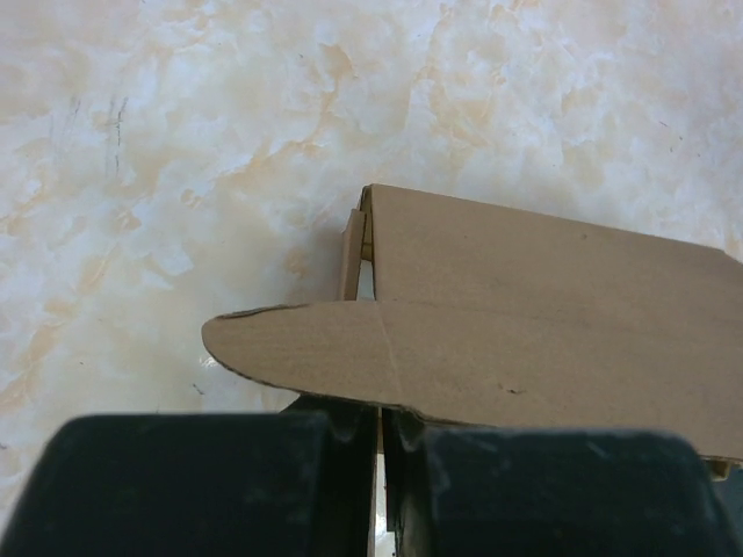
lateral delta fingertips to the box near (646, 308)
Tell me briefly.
90 mm to the right or so.
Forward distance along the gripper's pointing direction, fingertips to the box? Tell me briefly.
Close to 10 mm.
